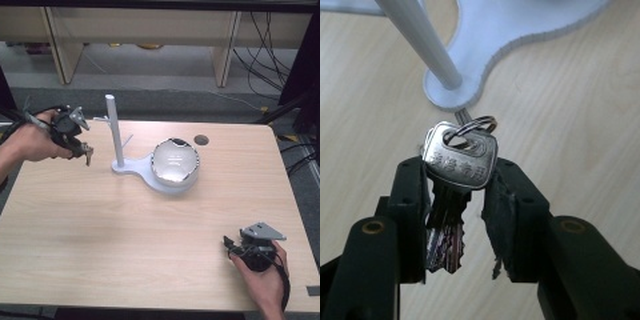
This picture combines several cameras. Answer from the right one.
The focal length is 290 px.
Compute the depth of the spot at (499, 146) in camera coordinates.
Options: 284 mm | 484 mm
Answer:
284 mm
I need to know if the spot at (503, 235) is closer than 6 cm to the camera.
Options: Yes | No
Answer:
No
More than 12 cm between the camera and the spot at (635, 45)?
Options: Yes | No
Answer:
Yes
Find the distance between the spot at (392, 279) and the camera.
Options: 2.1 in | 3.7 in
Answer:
2.1 in
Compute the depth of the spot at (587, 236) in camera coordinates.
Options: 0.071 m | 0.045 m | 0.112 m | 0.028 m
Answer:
0.071 m
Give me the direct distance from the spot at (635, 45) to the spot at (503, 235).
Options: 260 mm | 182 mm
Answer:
260 mm
